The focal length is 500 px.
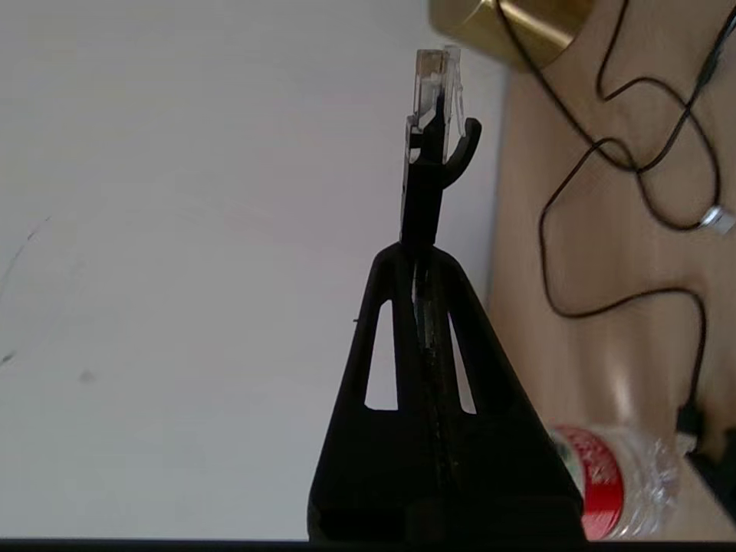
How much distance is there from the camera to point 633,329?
0.347m

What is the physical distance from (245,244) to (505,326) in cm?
24.6

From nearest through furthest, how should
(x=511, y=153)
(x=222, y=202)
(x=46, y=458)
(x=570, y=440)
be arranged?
(x=570, y=440) < (x=46, y=458) < (x=222, y=202) < (x=511, y=153)

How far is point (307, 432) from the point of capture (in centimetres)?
40.6

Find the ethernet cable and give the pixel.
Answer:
[432, 138]

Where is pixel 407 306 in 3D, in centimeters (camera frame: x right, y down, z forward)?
(0.8, 0.6, 10.4)

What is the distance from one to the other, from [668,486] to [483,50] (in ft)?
1.294

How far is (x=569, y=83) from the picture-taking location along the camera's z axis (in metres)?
0.450

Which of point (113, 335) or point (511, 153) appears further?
point (511, 153)

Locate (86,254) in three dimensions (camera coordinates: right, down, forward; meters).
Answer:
(-0.204, -0.016, 0.360)

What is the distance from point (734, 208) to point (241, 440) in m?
0.373

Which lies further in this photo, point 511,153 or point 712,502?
point 511,153

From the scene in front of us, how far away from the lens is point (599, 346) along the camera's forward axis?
1.208 feet

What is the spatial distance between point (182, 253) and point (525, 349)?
296 mm

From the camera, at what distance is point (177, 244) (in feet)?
1.263

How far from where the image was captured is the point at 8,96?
0.354 metres

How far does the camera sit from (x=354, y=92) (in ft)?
1.524

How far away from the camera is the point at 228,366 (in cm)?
38.8
